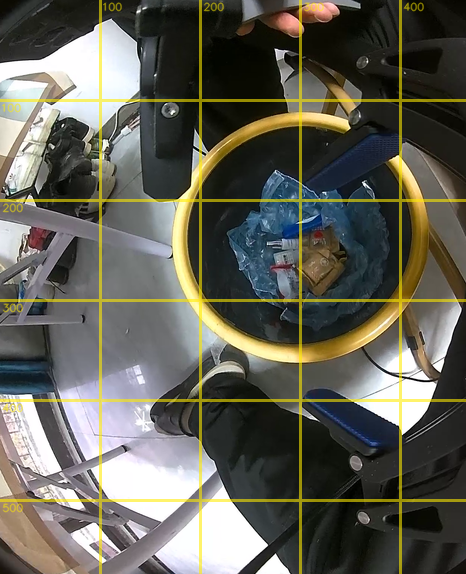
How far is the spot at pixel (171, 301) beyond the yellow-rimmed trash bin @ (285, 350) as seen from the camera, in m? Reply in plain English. That's about 0.365m.
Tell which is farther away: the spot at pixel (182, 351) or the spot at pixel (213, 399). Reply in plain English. That's the spot at pixel (182, 351).
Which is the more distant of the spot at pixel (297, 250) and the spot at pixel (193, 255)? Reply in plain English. The spot at pixel (297, 250) is farther.
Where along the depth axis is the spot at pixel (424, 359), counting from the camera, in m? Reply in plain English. About 0.286m from the camera.
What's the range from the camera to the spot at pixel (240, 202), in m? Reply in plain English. The spot at pixel (240, 202) sits about 0.293m away.
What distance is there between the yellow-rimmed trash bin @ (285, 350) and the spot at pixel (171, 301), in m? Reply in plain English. ~0.411m
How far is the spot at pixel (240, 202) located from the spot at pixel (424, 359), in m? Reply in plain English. I'd say 0.399m.
